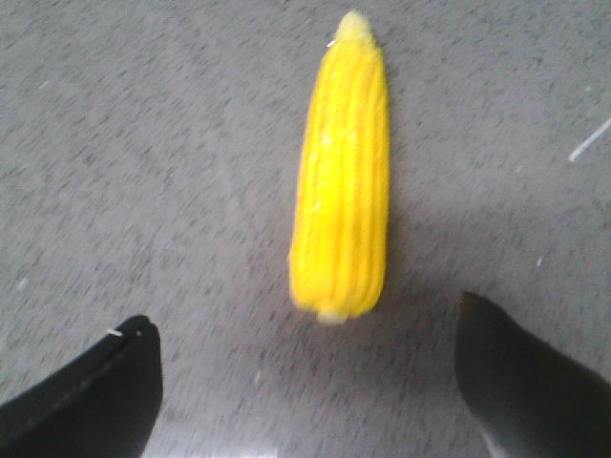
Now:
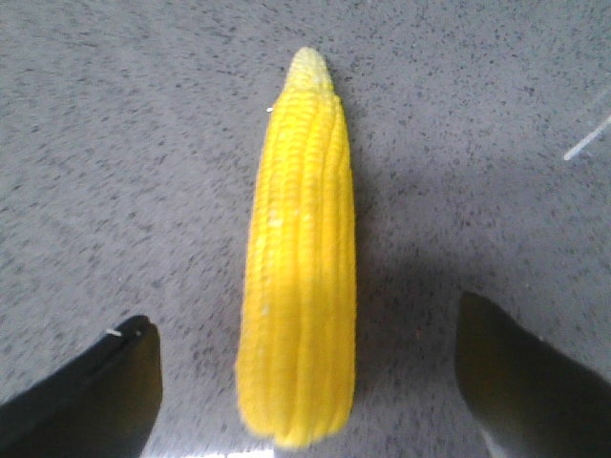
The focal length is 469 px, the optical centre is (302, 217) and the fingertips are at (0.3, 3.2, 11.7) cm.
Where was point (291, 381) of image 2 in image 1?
[336, 259]
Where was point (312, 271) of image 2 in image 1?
[354, 180]
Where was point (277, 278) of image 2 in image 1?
[326, 183]
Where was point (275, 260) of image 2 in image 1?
[325, 171]
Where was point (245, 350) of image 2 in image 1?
[299, 239]
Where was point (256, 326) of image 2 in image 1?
[309, 218]
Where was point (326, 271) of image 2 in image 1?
[365, 181]
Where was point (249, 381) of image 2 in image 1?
[303, 259]
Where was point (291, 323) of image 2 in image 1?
[336, 219]
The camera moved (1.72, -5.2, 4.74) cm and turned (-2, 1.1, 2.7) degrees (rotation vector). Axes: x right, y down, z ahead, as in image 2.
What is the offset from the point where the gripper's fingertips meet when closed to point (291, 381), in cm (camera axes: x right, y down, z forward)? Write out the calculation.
In image 1: (336, 259)
Lens distortion: small
With the camera's turn undone = (336, 259) rotated by (2, -1.1, -2.7) degrees = (328, 241)
Parallax in y = 241 - 381 = -140 px
Pixels from centre = 241 - 217 = 24 px
Depth = (focal length × move down - pixels from centre × move ahead) / parallax = (469 × (-5.2) - 24 × 4.74) / (-140) = (-2438.8 - 113.76) / (-140) = -2552.56 / (-140) = 18.2 cm
Right of the camera = (x - centre x) × depth / focal length = (291 - 302) × 18.2 / 469 = -0.4 cm
Down from the camera = (y - centre y) × depth / focal length = (381 - 217) × 18.2 / 469 = 6.4 cm
From the fingertips = (right, down, depth) - fingertips = (-0.4, 6.4, 18.2) - (0.3, 3.2, 11.7) = (-0.7, 3.2, 6.5) cm
Between the fingers? no
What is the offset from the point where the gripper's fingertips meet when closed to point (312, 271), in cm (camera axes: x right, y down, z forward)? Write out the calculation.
In image 1: (354, 180)
Lens distortion: small
With the camera's turn undone = (354, 180) rotated by (2, -1.1, -2.7) degrees = (343, 161)
Parallax in y = 161 - 271 = -110 px
Pixels from centre = 161 - 217 = -56 px
Depth = (focal length × move down - pixels from centre × move ahead) / parallax = (469 × (-5.2) - (-56) × 4.74) / (-110) = (-2438.8 - (-265.44)) / (-110) = -2173.36 / (-110) = 19.8 cm
Right of the camera = (x - centre x) × depth / focal length = (312 - 302) × 19.8 / 469 = 0.4 cm
Down from the camera = (y - centre y) × depth / focal length = (271 - 217) × 19.8 / 469 = 2.3 cm
From the fingertips = (right, down, depth) - fingertips = (0.4, 2.3, 19.8) - (0.3, 3.2, 11.7) = (0.1, -0.9, 8.1) cm
Between the fingers? no
